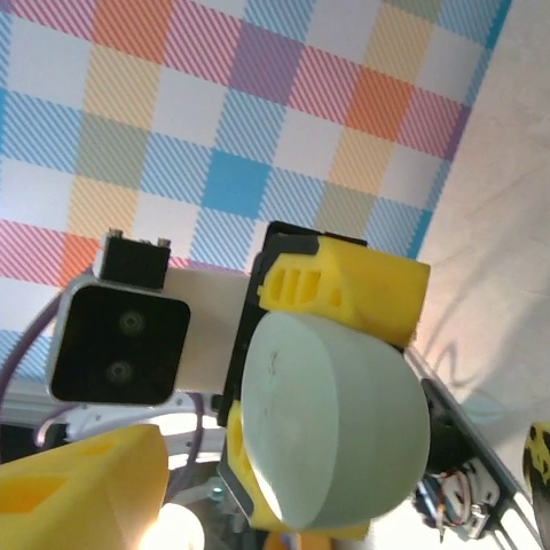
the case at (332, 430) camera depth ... 3.1 inches
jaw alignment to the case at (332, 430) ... 0.1 inches left / 0.5 inches up
